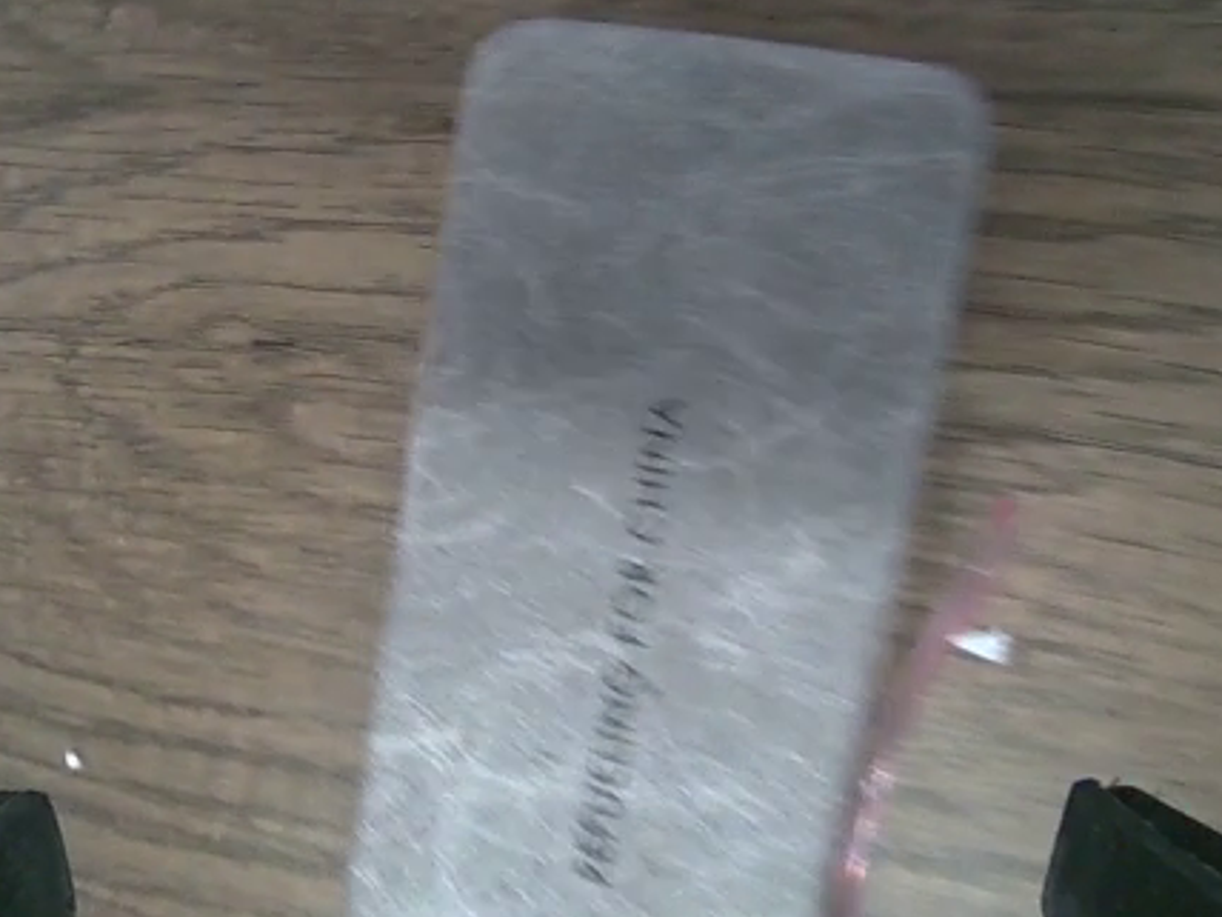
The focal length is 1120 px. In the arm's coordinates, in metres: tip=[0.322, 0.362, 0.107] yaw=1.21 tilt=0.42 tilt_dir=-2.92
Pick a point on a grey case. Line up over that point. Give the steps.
Grey case: at (660, 572)
Going straight down, the gripper lands at: (654, 682)
Offset right in the picture: about 0.001 m
Offset up in the picture: about 0.015 m
Picture right, in the arm's axes = (cos(yaw), sin(yaw)) = (cos(1.21), sin(1.21)) = (0.353, 0.936)
Picture up, in the arm's axes = (-sin(yaw), cos(yaw)) = (-0.936, 0.353)
Move = offset right * picture right + offset up * picture up = 0.001 * (0.353, 0.936) + 0.015 * (-0.936, 0.353) = (-0.014, 0.006) m
New position = tip + move = (0.322, 0.362) + (-0.014, 0.006) = (0.308, 0.368) m
Length of the move = sqrt((-0.014)^2 + 0.006^2) = 0.015 m
Lined up before moving (within 0.02 m)? 0.015 < 0.02, so yes
